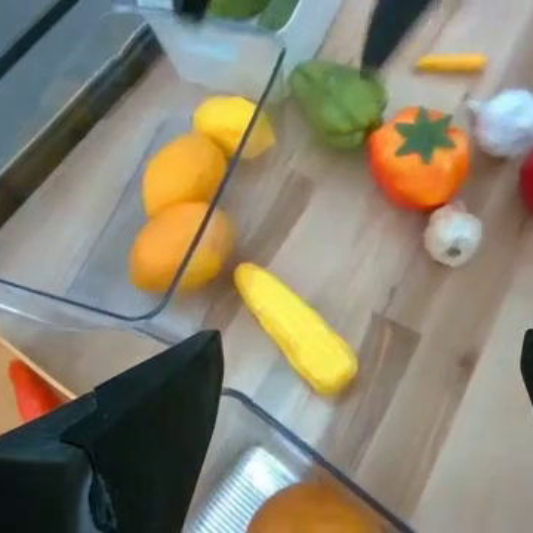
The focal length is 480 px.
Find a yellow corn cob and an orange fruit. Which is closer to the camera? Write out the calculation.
Yellow corn cob: at (319, 354), depth: about 31.8 cm
Orange fruit: at (184, 172), depth: about 36.4 cm
Compare the depths: 31.8 < 36.4
Answer: yellow corn cob
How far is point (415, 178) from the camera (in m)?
0.357
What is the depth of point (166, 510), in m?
0.080
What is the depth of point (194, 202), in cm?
36.8
